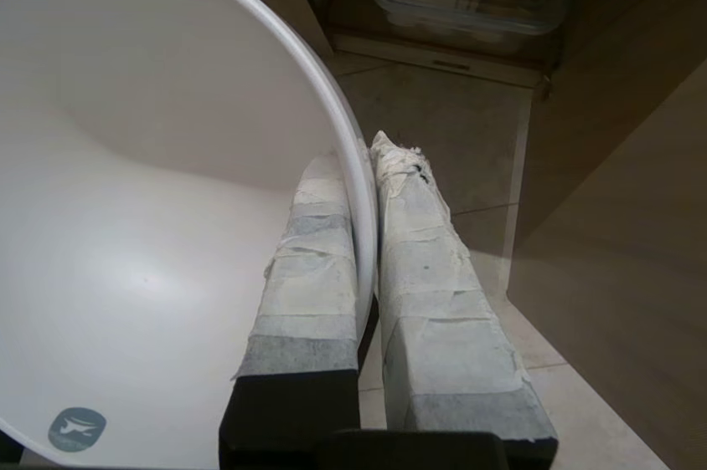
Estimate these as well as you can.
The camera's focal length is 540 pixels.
To get to the white bowl at x=98, y=222, does the small grey sticker at x=76, y=430 need to travel up or down in the frame?
=> up
From what you can see, is the small grey sticker at x=76, y=430 too wide to fit between fingers opened to 3 centimeters?
=> no
